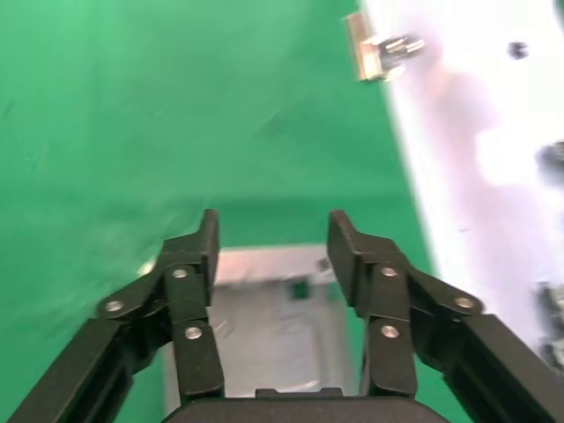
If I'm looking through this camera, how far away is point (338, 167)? 0.315 m
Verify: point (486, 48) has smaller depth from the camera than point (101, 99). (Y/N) N
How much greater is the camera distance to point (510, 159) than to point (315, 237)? 0.092 m
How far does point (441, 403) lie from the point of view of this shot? 0.270 m
